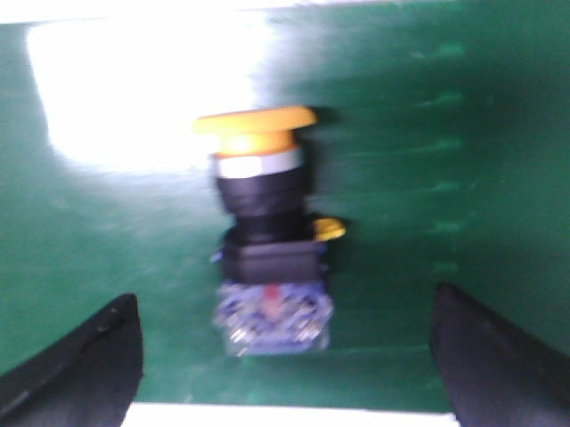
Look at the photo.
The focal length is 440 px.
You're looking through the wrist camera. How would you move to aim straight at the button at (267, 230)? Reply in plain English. The gripper is lined up with the button at (267, 230) once it moves 0.9 cm to the left and 0.3 cm up.
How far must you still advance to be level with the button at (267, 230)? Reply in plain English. The remaining forward travel before the fingers are even with the button at (267, 230) is 5.2 cm.
